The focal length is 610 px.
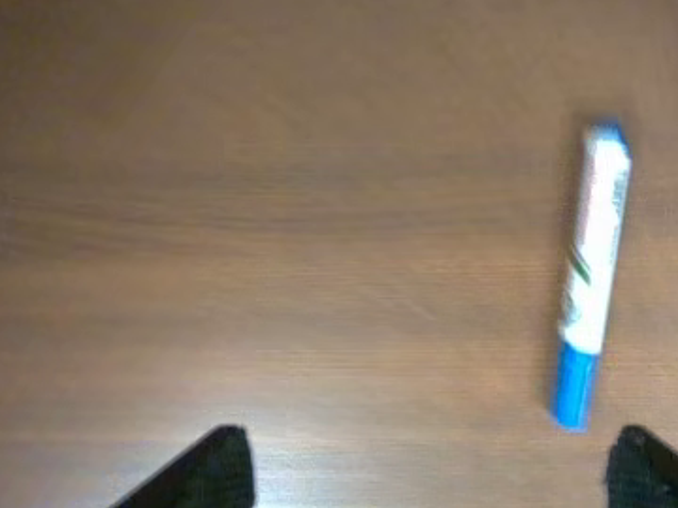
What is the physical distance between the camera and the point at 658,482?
0.070m

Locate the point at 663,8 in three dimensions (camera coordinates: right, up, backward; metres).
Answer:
(0.148, 0.113, -0.256)

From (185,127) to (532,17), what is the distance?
0.606 feet

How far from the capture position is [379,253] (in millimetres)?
305

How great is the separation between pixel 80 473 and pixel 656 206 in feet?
1.106

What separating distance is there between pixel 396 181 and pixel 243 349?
0.389 feet

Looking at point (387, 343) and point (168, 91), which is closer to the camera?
point (387, 343)

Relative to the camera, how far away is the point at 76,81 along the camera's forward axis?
353mm

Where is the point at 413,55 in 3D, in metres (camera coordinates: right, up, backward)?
(0.037, 0.097, -0.294)

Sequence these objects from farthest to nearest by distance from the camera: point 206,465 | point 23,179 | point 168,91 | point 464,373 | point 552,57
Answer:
point 23,179 > point 168,91 > point 464,373 > point 552,57 > point 206,465

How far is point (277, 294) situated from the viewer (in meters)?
0.323

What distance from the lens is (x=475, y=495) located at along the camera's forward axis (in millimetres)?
298

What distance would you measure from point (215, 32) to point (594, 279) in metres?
0.226

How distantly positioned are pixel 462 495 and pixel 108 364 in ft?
0.663

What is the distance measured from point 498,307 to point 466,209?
0.050 m

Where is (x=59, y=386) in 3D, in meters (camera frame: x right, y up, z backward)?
(-0.152, -0.073, -0.368)

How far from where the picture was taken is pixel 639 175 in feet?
0.866

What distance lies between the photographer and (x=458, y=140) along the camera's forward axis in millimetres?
289

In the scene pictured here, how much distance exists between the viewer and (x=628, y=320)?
27.0cm

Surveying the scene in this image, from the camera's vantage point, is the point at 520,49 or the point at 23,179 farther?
the point at 23,179

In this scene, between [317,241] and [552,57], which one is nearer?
[552,57]

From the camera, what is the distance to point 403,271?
30.2 centimetres

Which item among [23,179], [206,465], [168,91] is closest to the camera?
[206,465]
